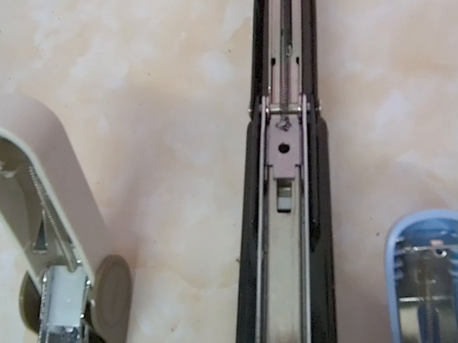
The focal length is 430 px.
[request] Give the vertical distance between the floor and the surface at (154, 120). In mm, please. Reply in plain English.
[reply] Its height is 0 millimetres.
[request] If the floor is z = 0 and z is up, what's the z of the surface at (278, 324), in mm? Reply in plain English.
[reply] Its height is 29 millimetres.
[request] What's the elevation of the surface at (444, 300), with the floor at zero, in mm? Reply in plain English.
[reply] Its height is 32 millimetres.
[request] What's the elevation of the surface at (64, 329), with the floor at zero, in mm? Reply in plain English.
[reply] Its height is 19 millimetres.
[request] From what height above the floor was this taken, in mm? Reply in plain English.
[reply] It's 159 millimetres up.
